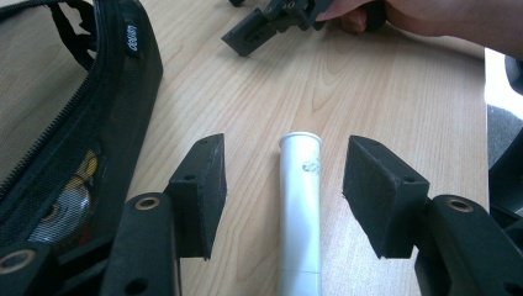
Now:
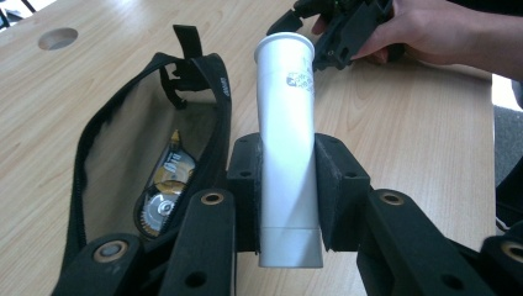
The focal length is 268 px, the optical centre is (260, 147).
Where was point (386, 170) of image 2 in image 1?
hidden
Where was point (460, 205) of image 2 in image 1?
hidden
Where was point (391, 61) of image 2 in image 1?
[370, 30]
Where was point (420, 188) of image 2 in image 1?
hidden
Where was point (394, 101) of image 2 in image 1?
[371, 78]
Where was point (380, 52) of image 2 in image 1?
[357, 16]
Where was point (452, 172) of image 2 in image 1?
[437, 166]
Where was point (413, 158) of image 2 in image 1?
[392, 148]
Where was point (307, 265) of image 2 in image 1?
out of view
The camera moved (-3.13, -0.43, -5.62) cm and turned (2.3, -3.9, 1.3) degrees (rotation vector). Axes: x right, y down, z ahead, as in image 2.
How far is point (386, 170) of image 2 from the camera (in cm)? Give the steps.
In image 1: hidden, so can't triangulate
Depth by eye ≈ 23.2 cm
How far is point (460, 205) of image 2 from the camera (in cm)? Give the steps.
In image 1: hidden, so can't triangulate
Depth by eye ≈ 21.4 cm
